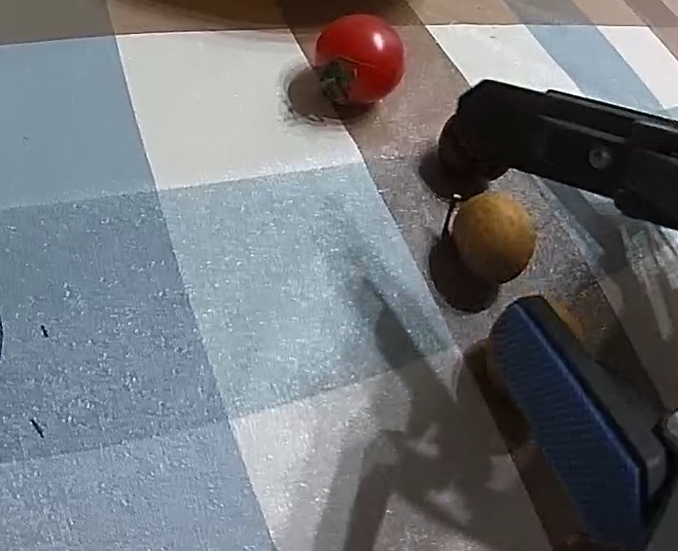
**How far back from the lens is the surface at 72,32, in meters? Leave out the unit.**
0.193

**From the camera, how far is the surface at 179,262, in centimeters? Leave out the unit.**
16.7

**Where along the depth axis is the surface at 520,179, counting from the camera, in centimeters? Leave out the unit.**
23.4

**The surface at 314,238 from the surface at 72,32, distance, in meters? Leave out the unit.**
0.119

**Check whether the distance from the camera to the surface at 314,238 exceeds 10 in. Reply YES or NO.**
NO

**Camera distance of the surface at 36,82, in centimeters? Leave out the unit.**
17.7

